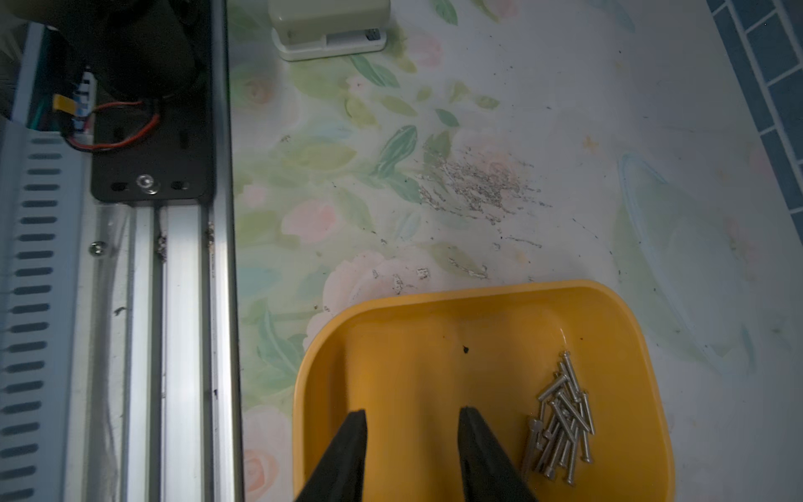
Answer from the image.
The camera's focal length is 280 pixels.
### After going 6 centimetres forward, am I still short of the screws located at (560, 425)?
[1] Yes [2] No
[1] Yes

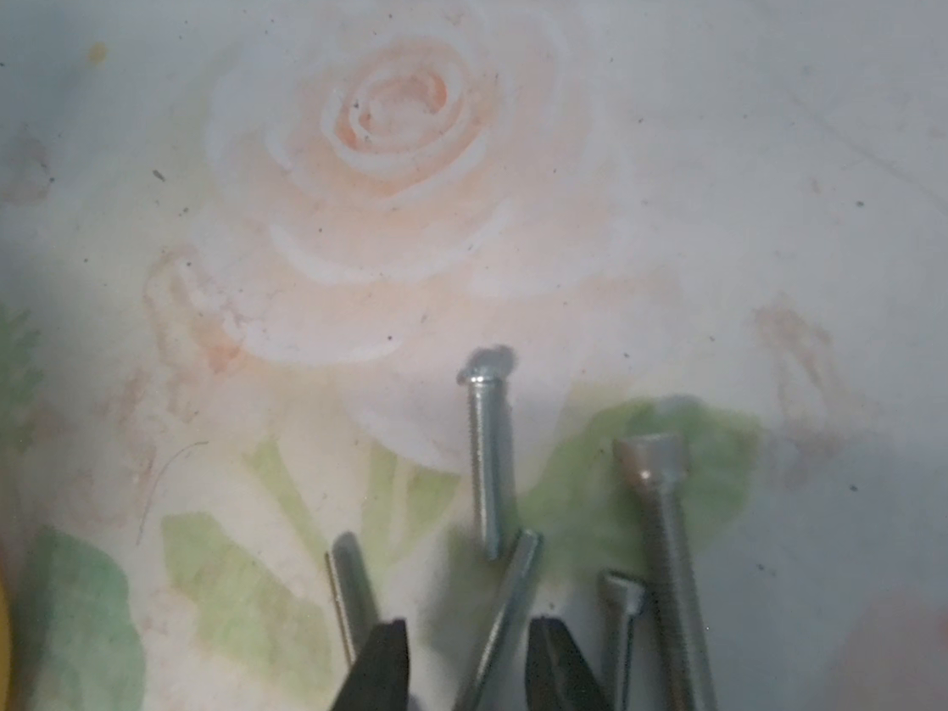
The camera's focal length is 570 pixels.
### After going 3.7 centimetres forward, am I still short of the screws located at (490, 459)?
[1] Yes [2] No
[2] No

